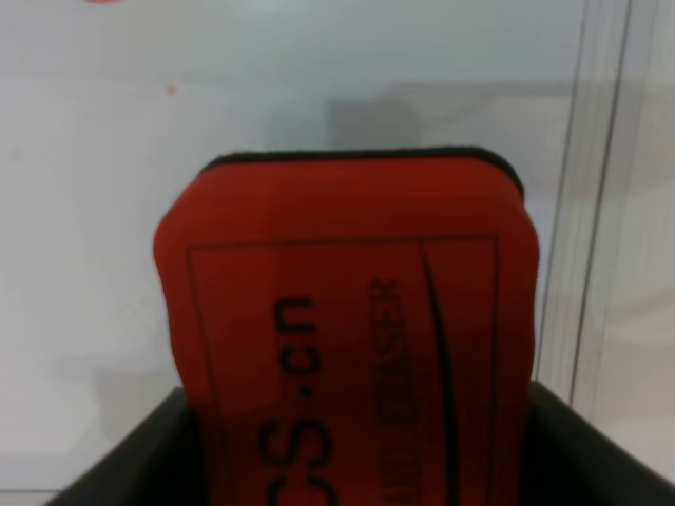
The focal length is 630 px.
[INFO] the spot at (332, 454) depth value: 107 mm
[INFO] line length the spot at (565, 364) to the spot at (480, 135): 75 mm
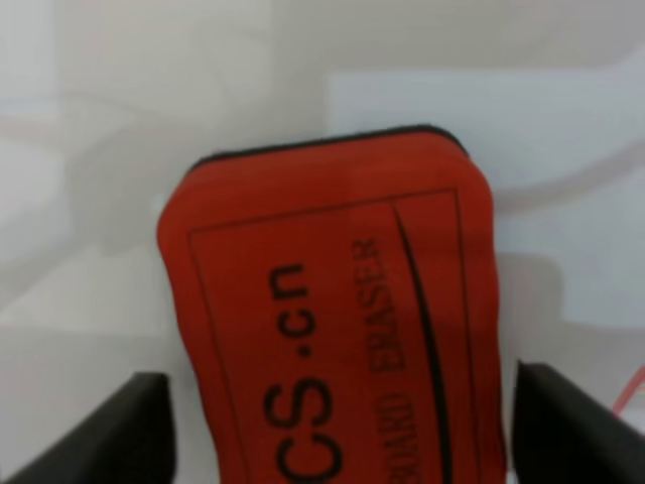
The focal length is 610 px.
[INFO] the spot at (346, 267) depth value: 100 mm
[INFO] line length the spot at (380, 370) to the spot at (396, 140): 40 mm
